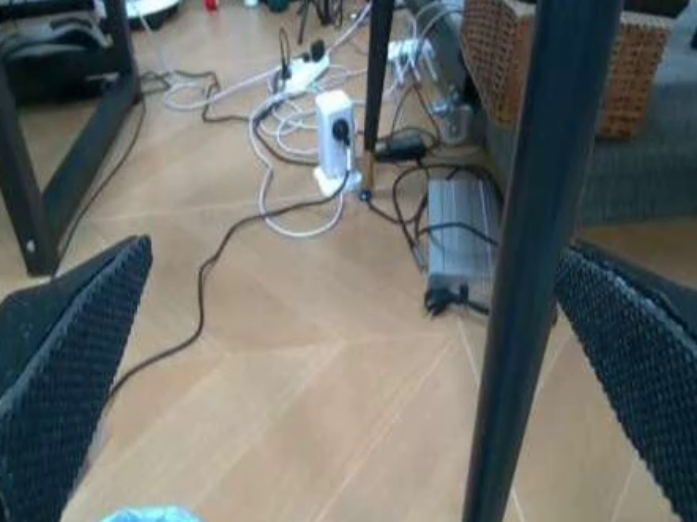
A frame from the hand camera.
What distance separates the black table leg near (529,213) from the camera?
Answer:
~0.33 m
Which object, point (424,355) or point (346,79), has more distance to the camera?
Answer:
point (346,79)
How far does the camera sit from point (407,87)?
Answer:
~1.54 m
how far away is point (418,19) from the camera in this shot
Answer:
~1.66 m
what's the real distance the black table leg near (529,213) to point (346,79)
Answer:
~1.37 m
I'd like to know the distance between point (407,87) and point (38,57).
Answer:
~1.12 m
